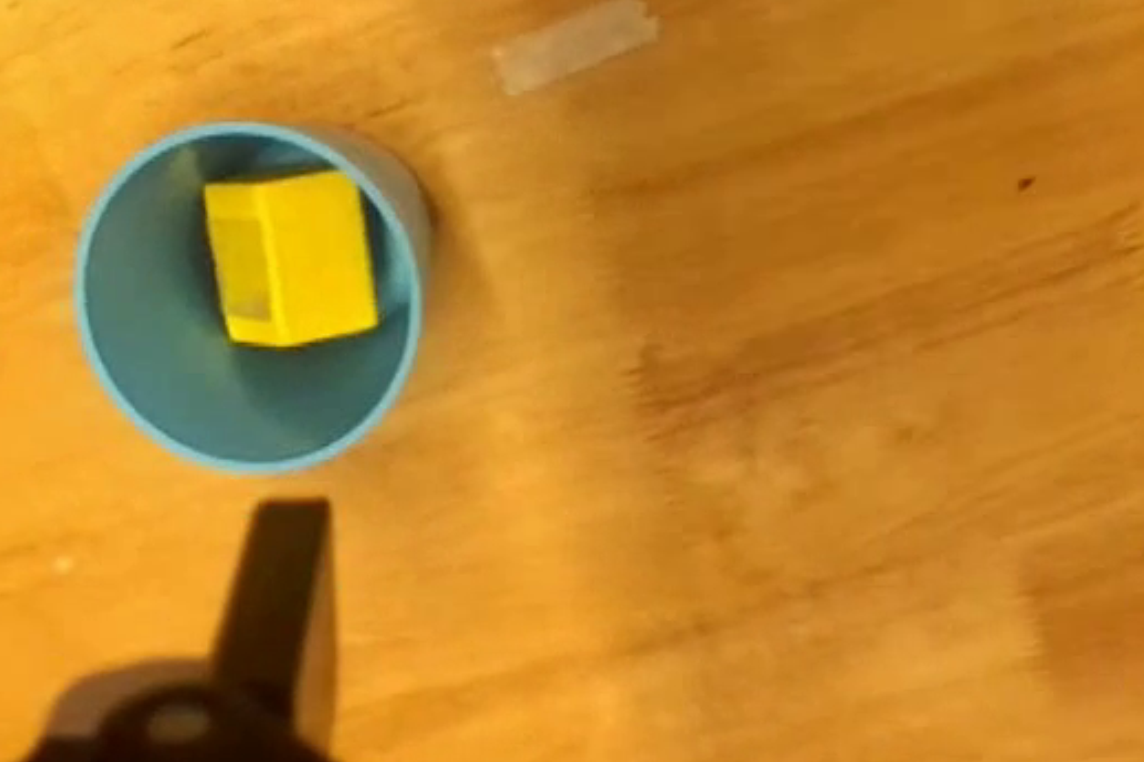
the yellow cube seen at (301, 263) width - 4.1 cm.
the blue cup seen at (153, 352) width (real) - 8.9 cm.
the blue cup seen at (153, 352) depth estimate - 40.7 cm.
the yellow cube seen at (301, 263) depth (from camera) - 42.1 cm.
